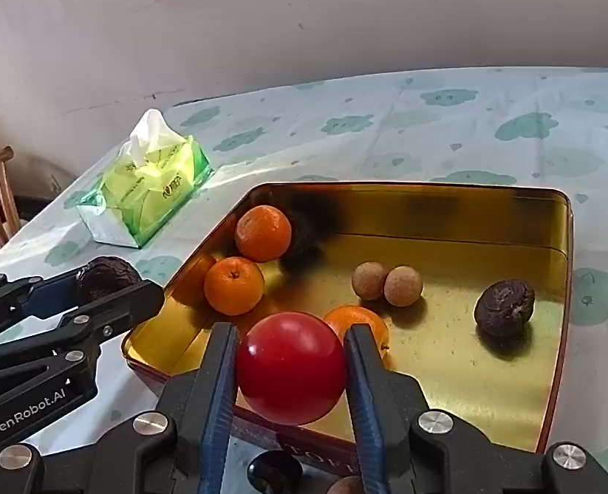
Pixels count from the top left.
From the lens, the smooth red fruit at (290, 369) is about 10.6cm away.
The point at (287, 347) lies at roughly 10.9cm from the camera.
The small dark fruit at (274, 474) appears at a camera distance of 20.1cm.
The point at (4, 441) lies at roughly 11.9cm from the camera.
